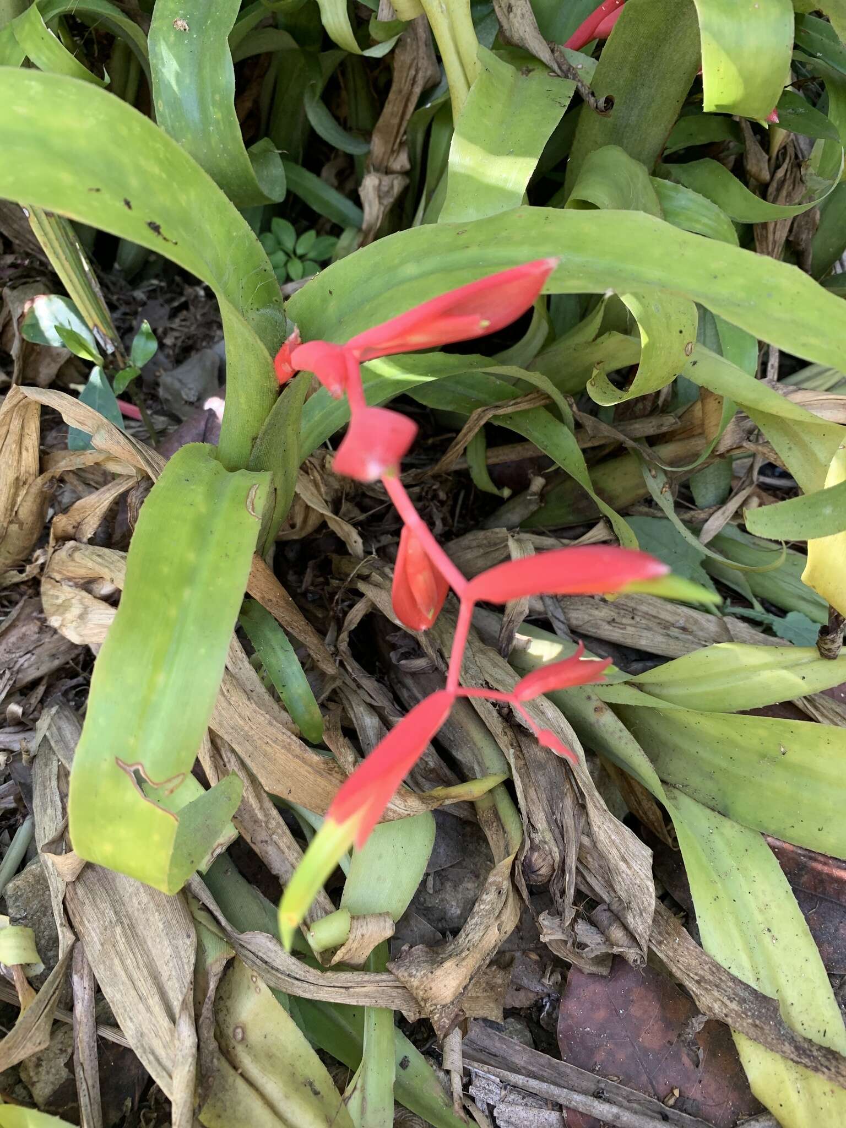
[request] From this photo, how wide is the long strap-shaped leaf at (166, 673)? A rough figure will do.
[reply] 4 cm
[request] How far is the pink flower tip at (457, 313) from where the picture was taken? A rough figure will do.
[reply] 34 cm
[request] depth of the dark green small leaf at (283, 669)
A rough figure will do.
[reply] 54 cm
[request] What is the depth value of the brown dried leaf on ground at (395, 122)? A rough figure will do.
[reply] 63 cm
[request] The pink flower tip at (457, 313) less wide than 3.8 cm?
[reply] yes
